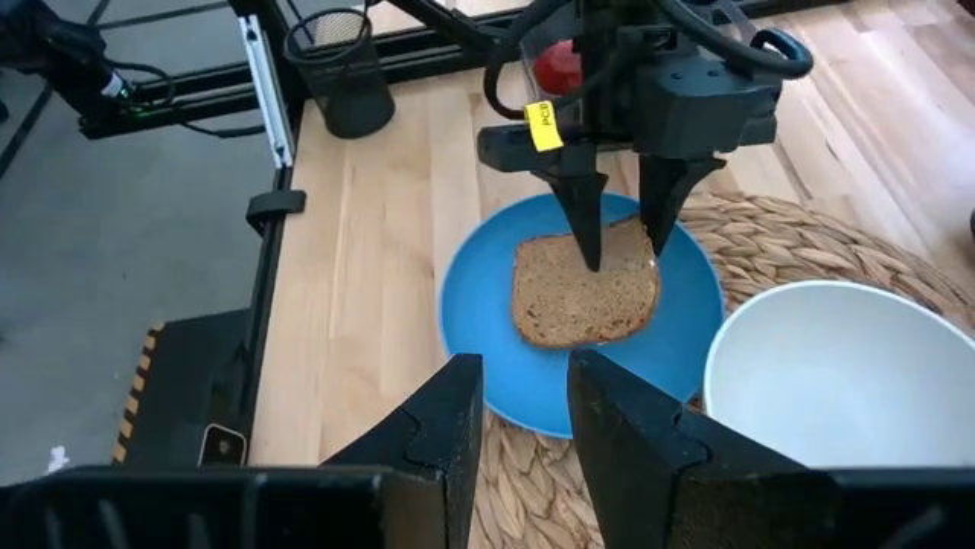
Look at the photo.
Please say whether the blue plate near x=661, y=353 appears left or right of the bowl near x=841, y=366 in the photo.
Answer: left
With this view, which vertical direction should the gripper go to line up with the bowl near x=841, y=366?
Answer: down
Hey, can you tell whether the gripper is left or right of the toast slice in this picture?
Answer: left
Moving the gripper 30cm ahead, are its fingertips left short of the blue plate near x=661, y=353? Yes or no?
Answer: no
